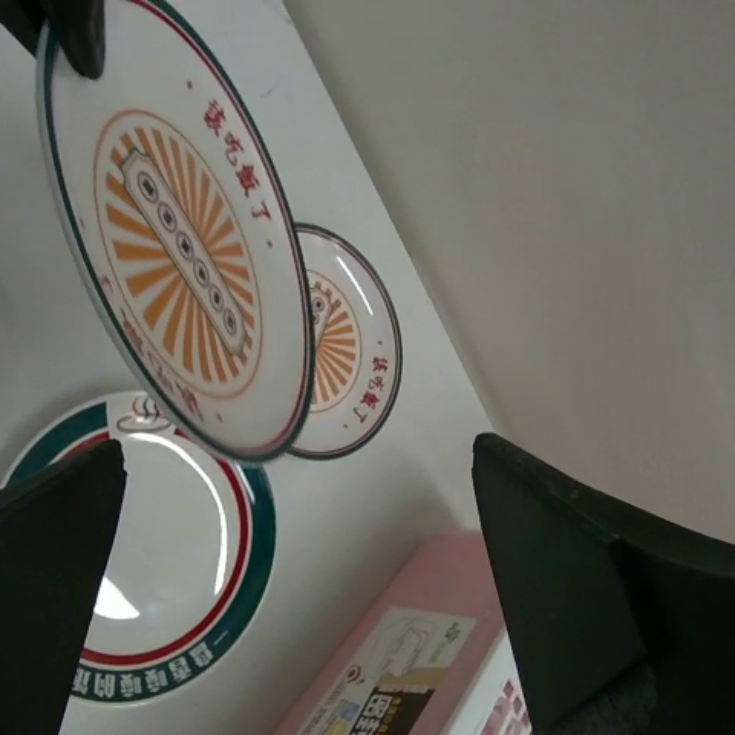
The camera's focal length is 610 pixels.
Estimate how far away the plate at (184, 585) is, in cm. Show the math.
True size ≈ 17.5 cm
Edges: (112, 396), (196, 676)
Size in pixels = √((196 − 112)² + (676 − 396)²) = 292 px
Depth = focal length × true size ÷ size in pixels = 610 × 17.5 ÷ 292 = 36.6 cm
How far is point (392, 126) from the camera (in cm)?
51.3
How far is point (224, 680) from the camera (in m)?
0.387
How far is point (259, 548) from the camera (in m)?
0.403
